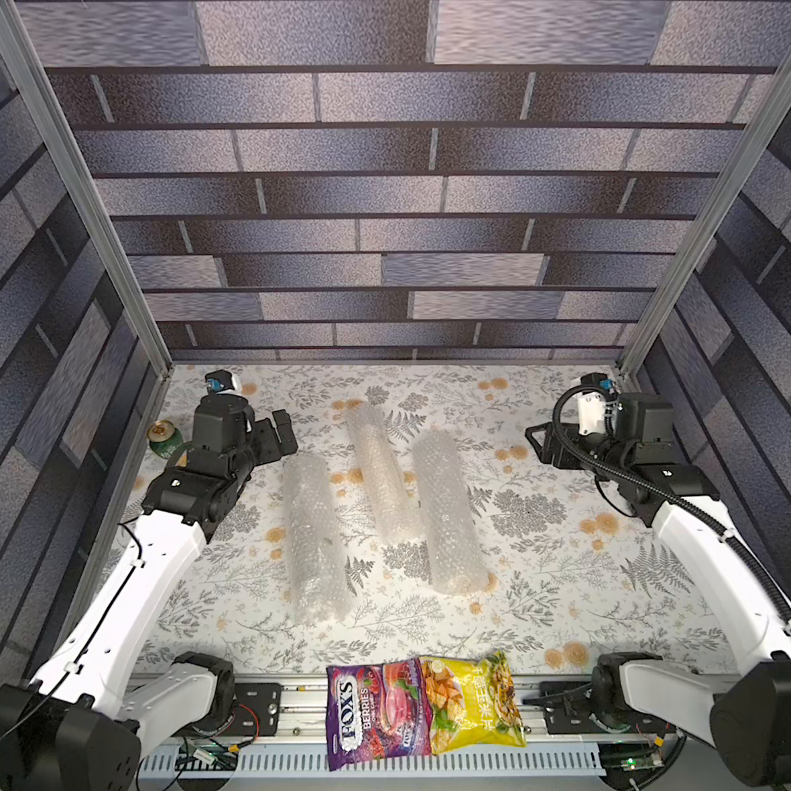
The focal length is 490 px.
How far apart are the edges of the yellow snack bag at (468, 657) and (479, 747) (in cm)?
11.9
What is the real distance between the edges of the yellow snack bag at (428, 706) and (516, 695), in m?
0.138
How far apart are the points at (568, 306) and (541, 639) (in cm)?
74.2
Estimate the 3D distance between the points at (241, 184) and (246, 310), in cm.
30.8
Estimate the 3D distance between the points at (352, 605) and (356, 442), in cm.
32.2
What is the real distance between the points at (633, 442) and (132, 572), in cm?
58.7
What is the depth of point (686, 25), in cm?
74.2
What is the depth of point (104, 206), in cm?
95.1
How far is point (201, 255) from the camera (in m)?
1.038
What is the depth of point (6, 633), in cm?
74.1
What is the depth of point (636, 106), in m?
0.829
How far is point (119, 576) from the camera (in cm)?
46.1
